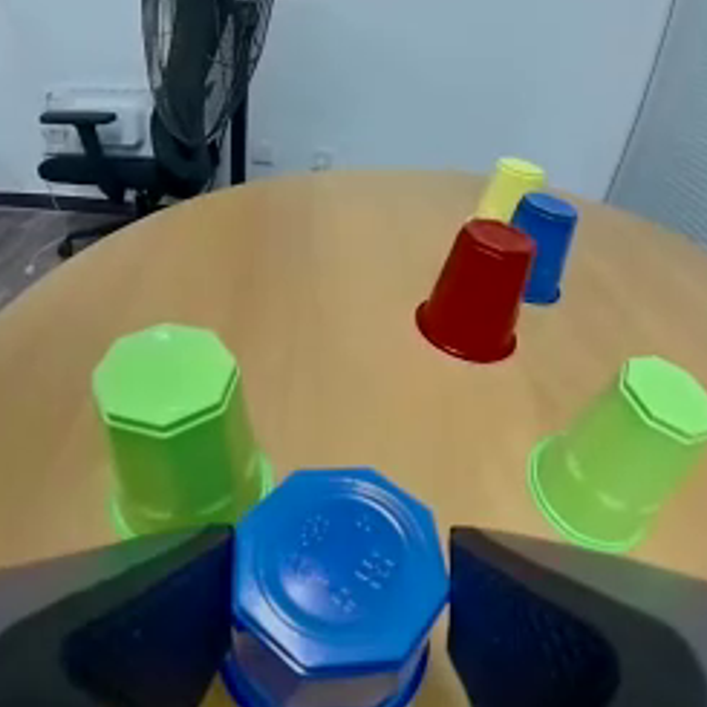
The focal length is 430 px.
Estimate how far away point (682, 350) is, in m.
0.317
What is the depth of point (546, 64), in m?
1.375
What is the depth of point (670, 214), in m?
1.125
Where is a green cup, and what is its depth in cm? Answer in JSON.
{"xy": [601, 480], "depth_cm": 16.6}
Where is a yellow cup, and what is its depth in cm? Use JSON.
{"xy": [517, 177], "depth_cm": 39.3}
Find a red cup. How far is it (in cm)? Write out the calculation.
Position in the image: (474, 304)
Endpoints: (442, 271), (517, 309)
Apparent size = √((517 - 442)² + (309 - 271)²) = 84 px
Physical size ≈ 5.2 cm
Distance = focal length × physical size / apparent size = 430 × 5.2 / 84 = 26.6 cm
